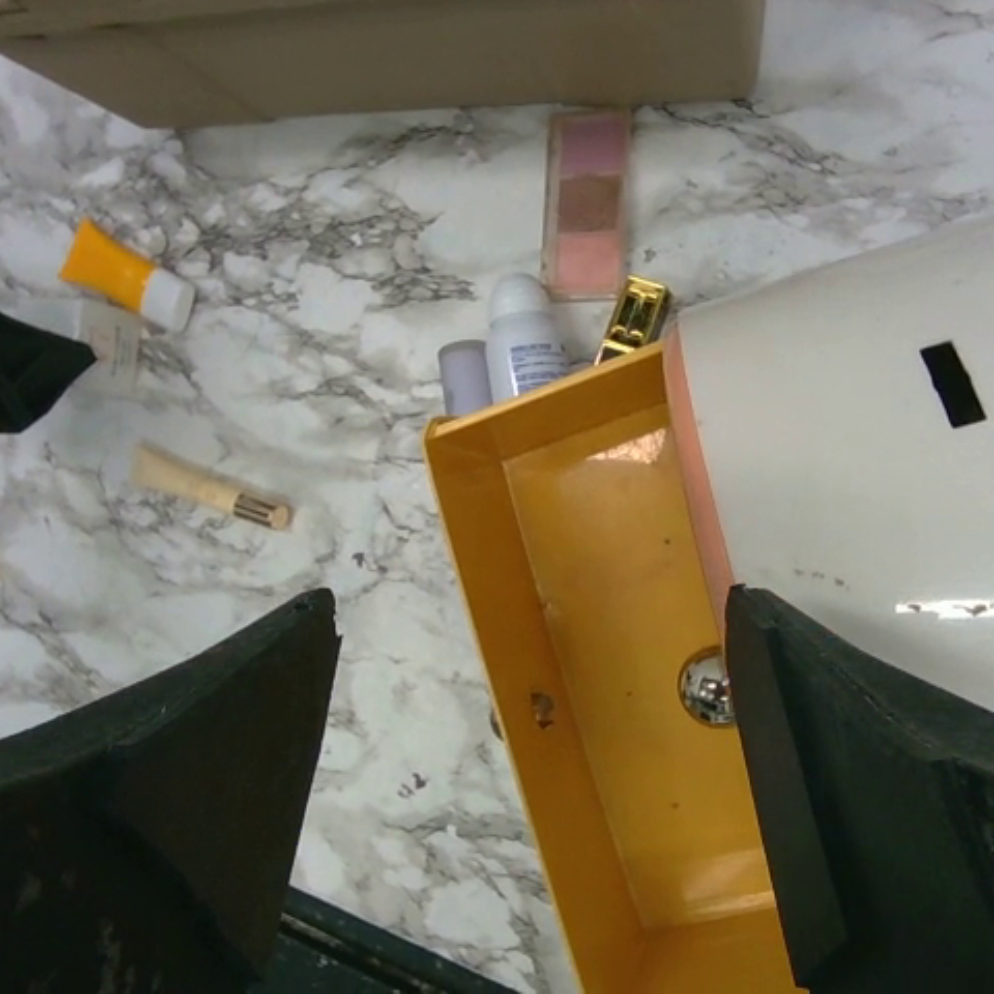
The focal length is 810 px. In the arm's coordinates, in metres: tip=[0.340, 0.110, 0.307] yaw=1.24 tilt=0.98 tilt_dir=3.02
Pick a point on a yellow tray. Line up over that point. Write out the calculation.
Yellow tray: pixel (556, 481)
Going straight down, the gripper lands at: (696, 583)
Gap right in the image ≈ -0.059 m
Gap up in the image ≈ 0.044 m
Image right, in the arm's axes = (cos(yaw), sin(yaw)) = (cos(1.24), sin(1.24)) = (0.325, 0.946)
Image up, in the arm's axes = (-sin(yaw), cos(yaw)) = (-0.946, 0.325)
Move = gap right × image right + gap up × image up = -0.059 × (0.325, 0.946) + 0.044 × (-0.946, 0.325) = (-0.061, -0.042) m
Goal = tip + move = (0.340, 0.110) + (-0.061, -0.042) = (0.279, 0.068) m
Distance to move = √((-0.061)² + (-0.042)²) = 0.074 m
Lined up to begin with (within 0.02 m)? 0.074 ≥ 0.02, so no
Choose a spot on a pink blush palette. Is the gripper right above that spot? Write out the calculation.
Pink blush palette: pixel (589, 143)
Going straight down, the gripper lands at: (696, 583)
Gap right in the image ≈ -0.065 m
Gap up in the image ≈ 0.242 m
Image right, in the arm's axes = (cos(yaw), sin(yaw)) = (cos(1.24), sin(1.24)) = (0.325, 0.946)
Image up, in the arm's axes = (-sin(yaw), cos(yaw)) = (-0.946, 0.325)
Move = gap right × image right + gap up × image up = -0.065 × (0.325, 0.946) + 0.242 × (-0.946, 0.325) = (-0.250, 0.017) m
Goal = tip + move = (0.340, 0.110) + (-0.250, 0.017) = (0.090, 0.127) m
Distance to move = √((-0.250)² + 0.017²) = 0.251 m
Lined up (within 0.02 m)? 0.251 ≥ 0.02, so no
